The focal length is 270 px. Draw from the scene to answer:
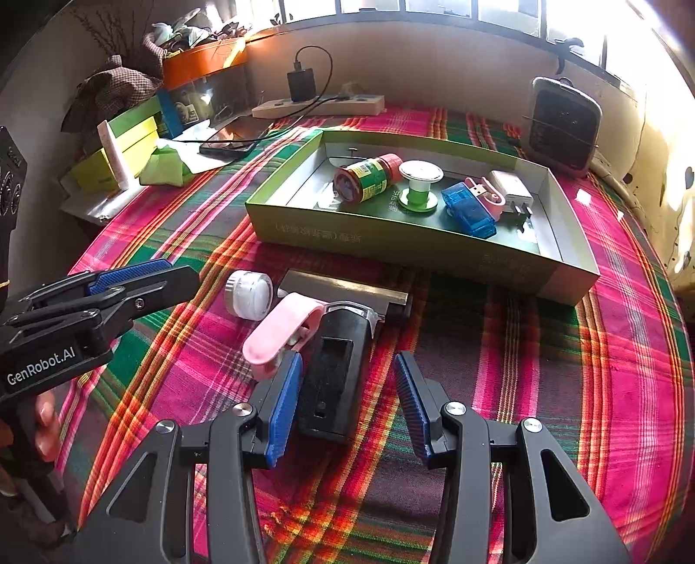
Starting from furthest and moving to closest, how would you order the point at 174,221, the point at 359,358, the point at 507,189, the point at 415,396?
the point at 174,221 → the point at 507,189 → the point at 359,358 → the point at 415,396

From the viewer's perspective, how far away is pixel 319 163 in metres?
0.257

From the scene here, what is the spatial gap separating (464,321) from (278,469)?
125 mm

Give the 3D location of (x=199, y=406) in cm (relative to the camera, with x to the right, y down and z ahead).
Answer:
(-8.0, 6.3, 12.1)

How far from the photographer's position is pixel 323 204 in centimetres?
21.3

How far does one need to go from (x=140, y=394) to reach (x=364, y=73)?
626 mm

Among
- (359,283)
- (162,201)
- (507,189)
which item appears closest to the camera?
(359,283)

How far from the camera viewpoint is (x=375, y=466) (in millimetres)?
101

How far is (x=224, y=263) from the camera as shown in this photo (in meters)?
0.183

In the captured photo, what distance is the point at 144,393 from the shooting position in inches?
4.89

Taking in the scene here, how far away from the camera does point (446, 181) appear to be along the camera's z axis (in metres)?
0.229

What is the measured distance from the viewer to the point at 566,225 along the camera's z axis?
15.9 cm

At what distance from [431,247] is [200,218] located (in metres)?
0.213

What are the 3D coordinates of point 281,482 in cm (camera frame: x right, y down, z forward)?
(-2.9, 8.8, 9.7)

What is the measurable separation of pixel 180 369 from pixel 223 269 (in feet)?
0.258

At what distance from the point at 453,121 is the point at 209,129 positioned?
0.405m

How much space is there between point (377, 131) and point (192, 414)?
0.384 m

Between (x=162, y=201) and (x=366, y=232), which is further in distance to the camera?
(x=162, y=201)

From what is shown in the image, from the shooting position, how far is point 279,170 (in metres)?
0.194

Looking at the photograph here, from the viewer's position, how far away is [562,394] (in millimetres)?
106

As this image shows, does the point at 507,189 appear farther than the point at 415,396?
Yes

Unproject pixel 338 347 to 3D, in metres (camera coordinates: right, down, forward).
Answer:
(-0.003, 0.024, 0.114)

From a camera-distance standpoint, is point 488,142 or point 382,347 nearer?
point 382,347
